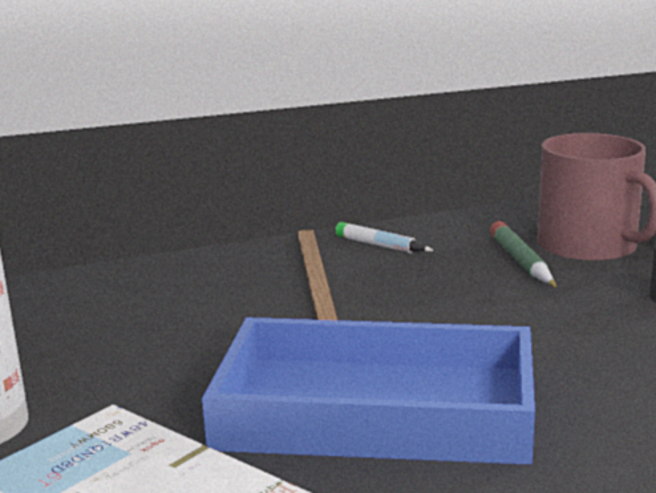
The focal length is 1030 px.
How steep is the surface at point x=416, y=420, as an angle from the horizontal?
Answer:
90°.
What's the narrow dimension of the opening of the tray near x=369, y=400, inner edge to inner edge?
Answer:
10 cm.
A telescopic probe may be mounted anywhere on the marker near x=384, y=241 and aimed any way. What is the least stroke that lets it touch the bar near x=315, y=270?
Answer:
2 cm.
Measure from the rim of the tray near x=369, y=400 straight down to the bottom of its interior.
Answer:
3 cm.
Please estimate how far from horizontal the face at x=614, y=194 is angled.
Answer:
90°.
